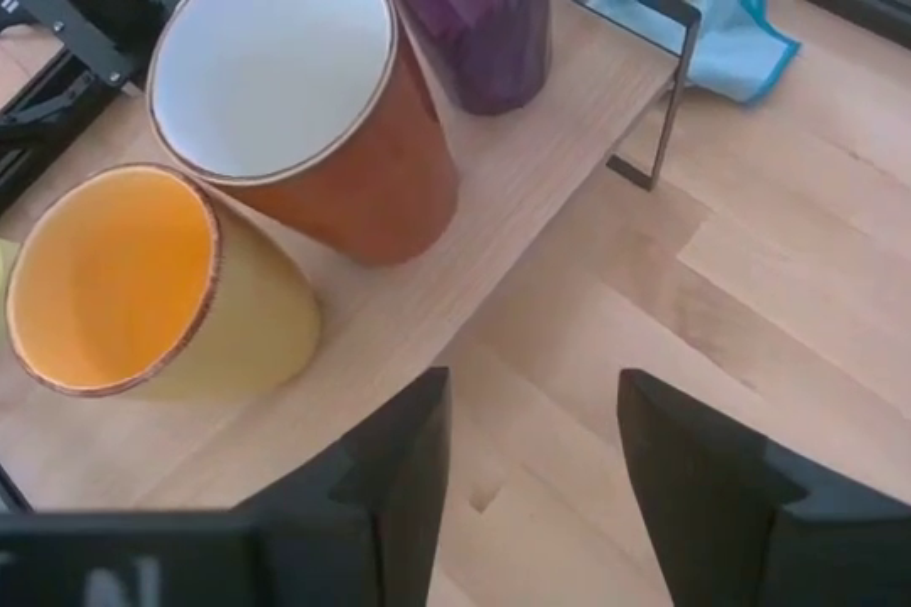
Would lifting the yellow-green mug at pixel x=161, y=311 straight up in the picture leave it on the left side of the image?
yes
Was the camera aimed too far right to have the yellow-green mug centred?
yes
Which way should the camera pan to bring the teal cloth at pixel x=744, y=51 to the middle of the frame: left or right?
right
